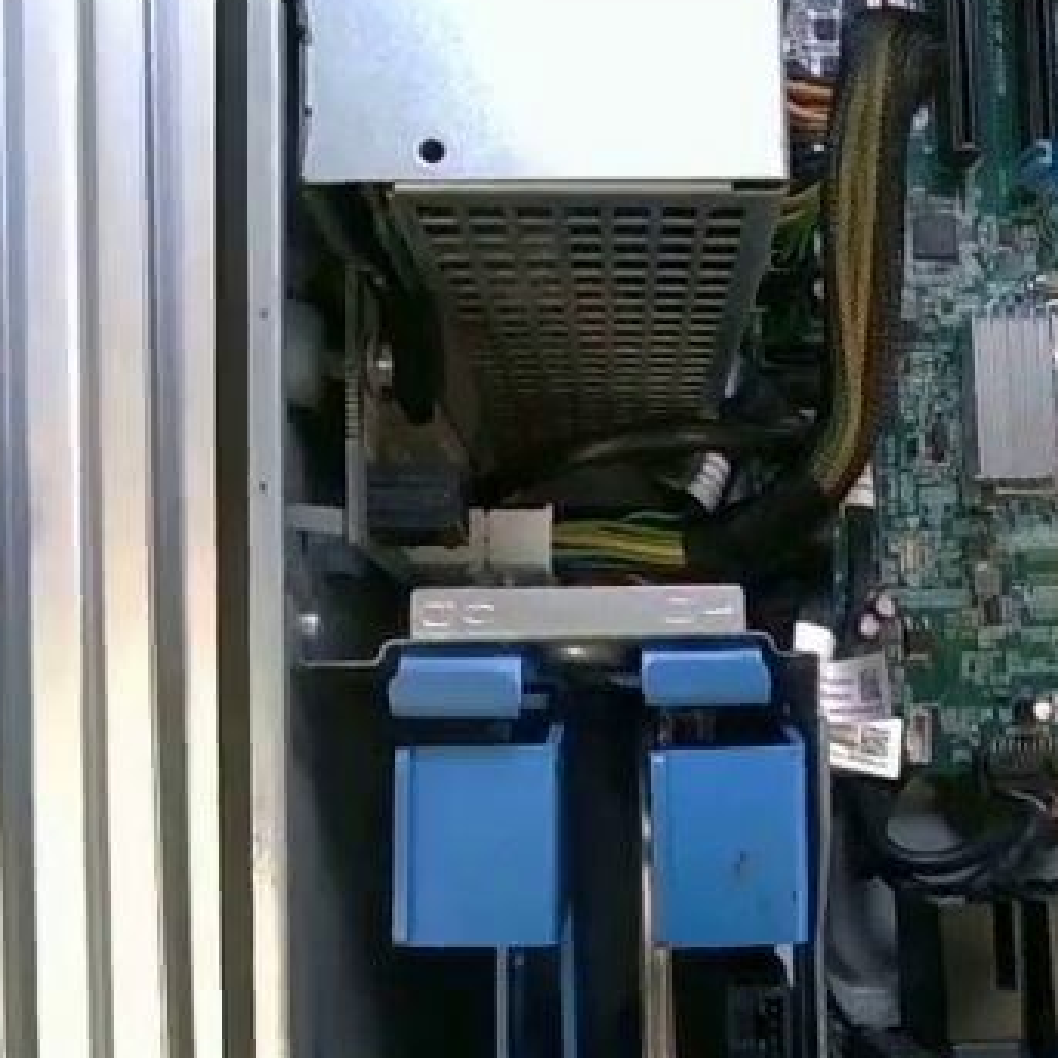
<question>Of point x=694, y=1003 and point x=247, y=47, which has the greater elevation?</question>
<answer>point x=247, y=47</answer>
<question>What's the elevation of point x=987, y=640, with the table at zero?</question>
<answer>2 cm</answer>
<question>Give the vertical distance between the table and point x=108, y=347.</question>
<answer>0 cm</answer>
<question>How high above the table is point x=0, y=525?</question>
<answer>0 cm</answer>
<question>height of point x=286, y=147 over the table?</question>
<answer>17 cm</answer>
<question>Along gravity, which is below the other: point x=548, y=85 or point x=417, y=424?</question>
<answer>point x=417, y=424</answer>
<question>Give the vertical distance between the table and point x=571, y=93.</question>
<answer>17 cm</answer>
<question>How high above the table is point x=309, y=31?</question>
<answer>17 cm</answer>
